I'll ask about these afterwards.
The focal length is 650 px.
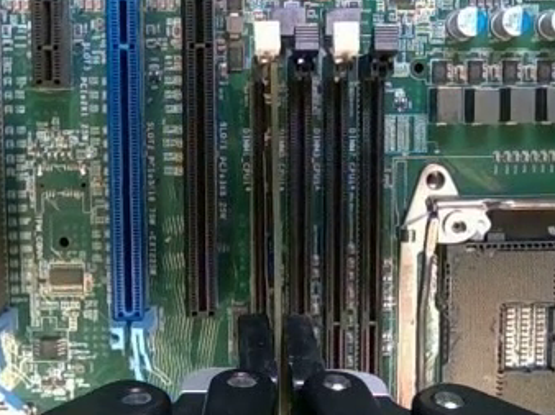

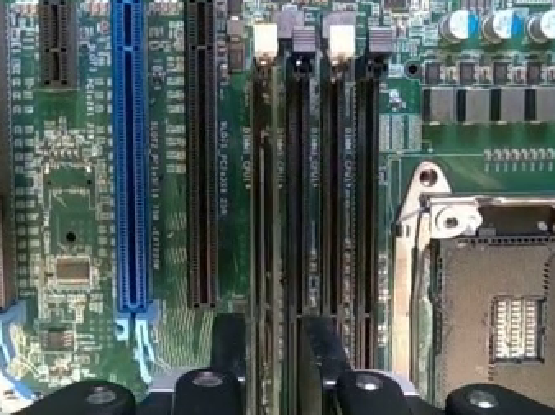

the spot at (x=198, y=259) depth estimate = 19.3 centimeters
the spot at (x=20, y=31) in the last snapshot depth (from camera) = 18.3 centimeters
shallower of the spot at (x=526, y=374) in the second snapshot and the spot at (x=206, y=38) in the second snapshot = the spot at (x=206, y=38) in the second snapshot
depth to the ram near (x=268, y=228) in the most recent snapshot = 19.7 centimeters
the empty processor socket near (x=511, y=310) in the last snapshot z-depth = 20.8 centimeters
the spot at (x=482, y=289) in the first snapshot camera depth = 19.9 centimeters
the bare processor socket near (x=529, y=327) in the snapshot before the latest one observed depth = 20.2 centimeters
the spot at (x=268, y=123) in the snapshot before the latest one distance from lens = 18.5 centimeters
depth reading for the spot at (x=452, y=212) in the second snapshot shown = 19.8 centimeters
